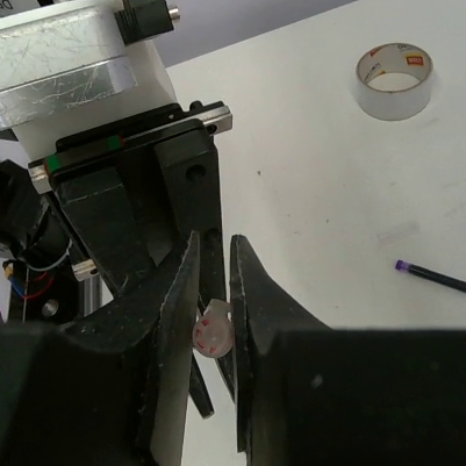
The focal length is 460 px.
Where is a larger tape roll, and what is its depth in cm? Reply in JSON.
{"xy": [394, 71], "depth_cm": 56.2}
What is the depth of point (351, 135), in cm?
53.9
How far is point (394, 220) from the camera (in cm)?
46.8
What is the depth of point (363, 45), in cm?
61.4
